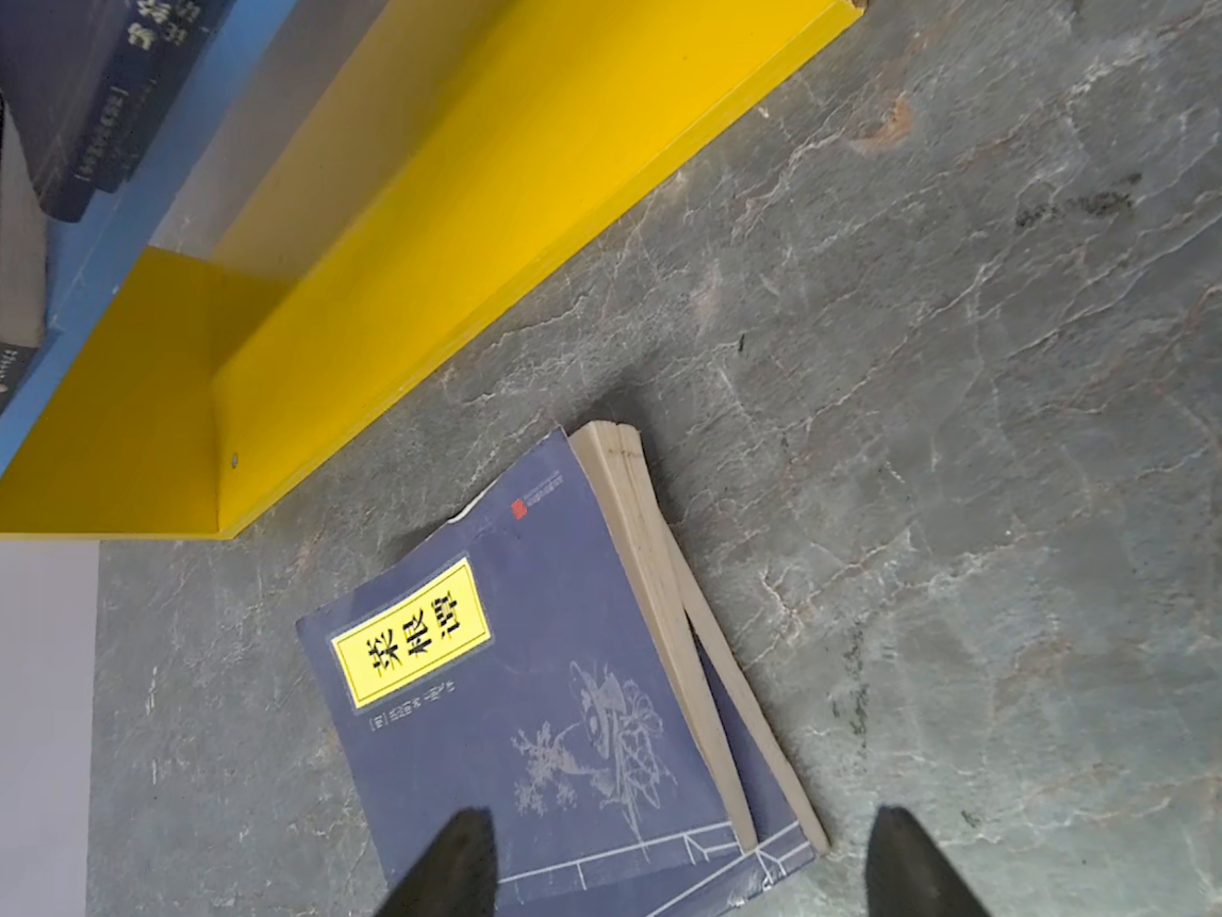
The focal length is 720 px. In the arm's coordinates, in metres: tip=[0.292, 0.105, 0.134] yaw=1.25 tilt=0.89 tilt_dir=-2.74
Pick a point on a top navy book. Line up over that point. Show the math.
Top navy book: pixel (486, 660)
Where the gripper would land: (963, 702)
Offset right in the picture ≈ -0.169 m
Offset up in the picture ≈ -0.001 m
Picture right, in the arm's axes = (cos(yaw), sin(yaw)) = (cos(1.25), sin(1.25)) = (0.315, 0.949)
Picture up, in the arm's axes = (-sin(yaw), cos(yaw)) = (-0.949, 0.315)
Move = offset right × picture right + offset up × picture up = -0.169 × (0.315, 0.949) + (-0.001) × (-0.949, 0.315) = (-0.052, -0.161) m
Target = tip + move = (0.292, 0.105) + (-0.052, -0.161) = (0.240, -0.056) m
Distance to move = √((-0.052)² + (-0.161)²) = 0.169 m
Lined up already (within 0.02 m)? 0.169 ≥ 0.02, so no
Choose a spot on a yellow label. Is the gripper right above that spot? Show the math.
Yellow label: pixel (429, 629)
Where the gripper would land: (963, 702)
Offset right in the picture ≈ -0.205 m
Offset up in the picture ≈ 0.008 m
Picture right, in the arm's axes = (cos(yaw), sin(yaw)) = (cos(1.25), sin(1.25)) = (0.315, 0.949)
Picture up, in the arm's axes = (-sin(yaw), cos(yaw)) = (-0.949, 0.315)
Move = offset right × picture right + offset up × picture up = -0.205 × (0.315, 0.949) + 0.008 × (-0.949, 0.315) = (-0.072, -0.192) m
Target = tip + move = (0.292, 0.105) + (-0.072, -0.192) = (0.220, -0.087) m
Distance to move = √((-0.072)² + (-0.192)²) = 0.205 m
Lined up (within 0.02 m)? 0.205 ≥ 0.02, so no
